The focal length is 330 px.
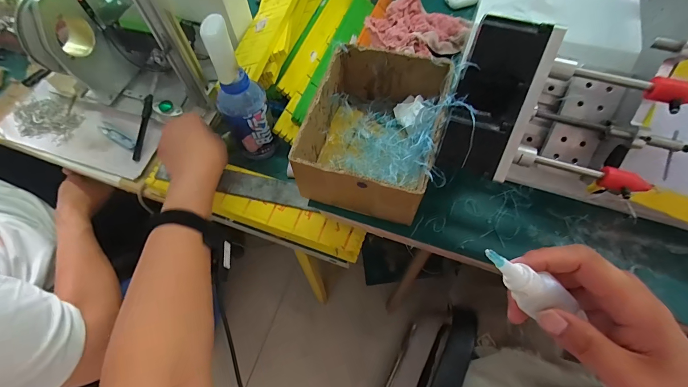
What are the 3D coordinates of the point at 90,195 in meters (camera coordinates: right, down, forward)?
(-0.479, 0.004, 0.627)

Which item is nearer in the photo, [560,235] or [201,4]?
[560,235]

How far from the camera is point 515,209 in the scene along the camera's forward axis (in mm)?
423

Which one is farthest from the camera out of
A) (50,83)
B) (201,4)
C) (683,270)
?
(50,83)

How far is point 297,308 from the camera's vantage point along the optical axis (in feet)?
3.629

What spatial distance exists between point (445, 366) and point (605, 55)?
0.424 meters

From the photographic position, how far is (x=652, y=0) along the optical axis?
0.344m

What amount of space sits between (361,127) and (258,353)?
0.941 meters

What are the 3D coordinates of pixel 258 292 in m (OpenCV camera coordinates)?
(-0.296, 0.343, 1.152)

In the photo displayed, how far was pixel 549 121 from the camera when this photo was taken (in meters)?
0.377

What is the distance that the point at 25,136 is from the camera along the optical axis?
61.5 centimetres

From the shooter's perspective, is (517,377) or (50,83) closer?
(517,377)

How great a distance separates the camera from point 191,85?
22.33 inches

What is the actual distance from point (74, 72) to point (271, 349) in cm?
91.4

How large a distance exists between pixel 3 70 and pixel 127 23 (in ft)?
1.184

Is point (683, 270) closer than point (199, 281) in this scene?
No

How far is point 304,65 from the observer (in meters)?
0.601

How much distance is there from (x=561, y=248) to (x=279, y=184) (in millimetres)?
377

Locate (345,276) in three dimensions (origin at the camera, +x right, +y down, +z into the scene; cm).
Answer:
(0.7, 28.1, 111.5)

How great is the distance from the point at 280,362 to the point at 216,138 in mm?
837

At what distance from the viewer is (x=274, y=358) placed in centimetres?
106.0

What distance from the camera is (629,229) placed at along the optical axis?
1.359 feet

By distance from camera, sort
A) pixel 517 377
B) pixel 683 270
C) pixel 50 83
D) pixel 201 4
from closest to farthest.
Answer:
pixel 683 270 < pixel 517 377 < pixel 201 4 < pixel 50 83
